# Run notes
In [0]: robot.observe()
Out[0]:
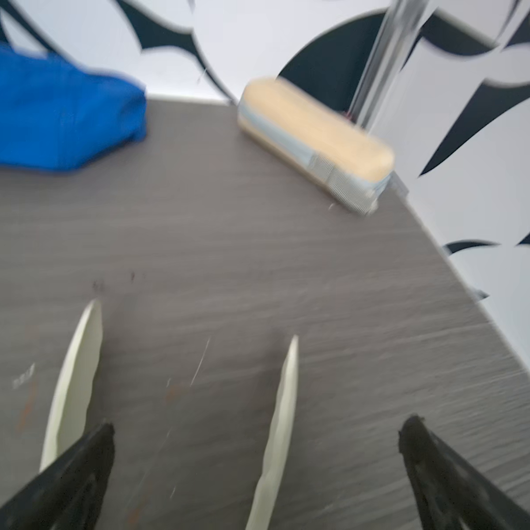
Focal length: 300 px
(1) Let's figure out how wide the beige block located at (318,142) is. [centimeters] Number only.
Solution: 7.0
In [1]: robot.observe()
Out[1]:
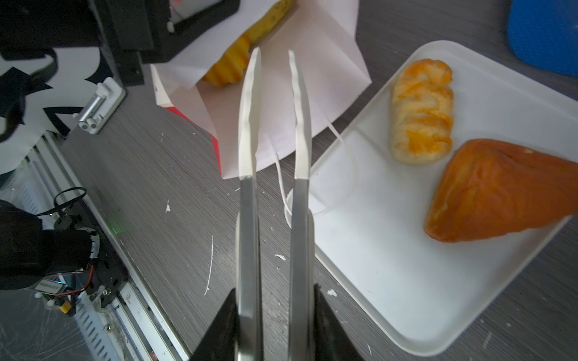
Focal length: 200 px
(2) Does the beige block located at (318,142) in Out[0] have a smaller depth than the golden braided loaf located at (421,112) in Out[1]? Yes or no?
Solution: no
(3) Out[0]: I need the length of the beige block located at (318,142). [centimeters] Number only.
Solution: 17.4
